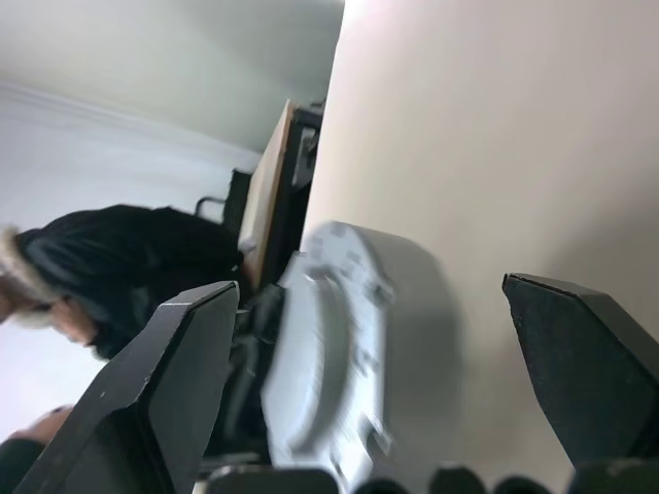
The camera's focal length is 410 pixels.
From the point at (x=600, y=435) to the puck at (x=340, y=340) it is 59 millimetres.
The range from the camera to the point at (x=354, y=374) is 107 millimetres.
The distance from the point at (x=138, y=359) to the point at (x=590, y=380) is 78 millimetres.
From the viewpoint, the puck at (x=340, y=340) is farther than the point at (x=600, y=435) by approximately 39 millimetres.
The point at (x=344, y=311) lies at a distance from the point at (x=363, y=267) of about 13 millimetres.
